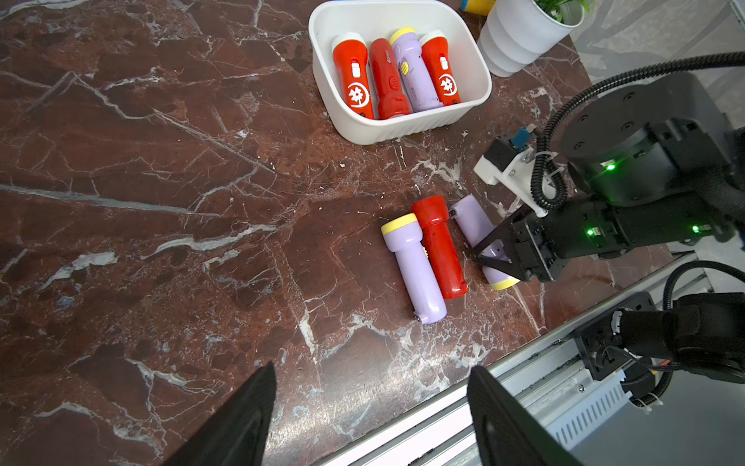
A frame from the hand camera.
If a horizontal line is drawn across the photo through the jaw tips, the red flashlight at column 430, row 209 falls above it.
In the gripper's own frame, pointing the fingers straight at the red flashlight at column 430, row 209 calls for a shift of 76 mm right and 36 mm down.
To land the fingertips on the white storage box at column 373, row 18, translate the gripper 5 mm right, 171 mm up and 380 mm forward.
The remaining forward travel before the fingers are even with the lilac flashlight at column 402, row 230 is 207 mm.
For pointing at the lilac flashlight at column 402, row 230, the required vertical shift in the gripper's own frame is down.
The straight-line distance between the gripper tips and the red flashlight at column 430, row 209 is 255 mm.
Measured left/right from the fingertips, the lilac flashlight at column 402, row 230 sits 37 mm right.
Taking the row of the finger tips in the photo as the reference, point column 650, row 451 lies below it.
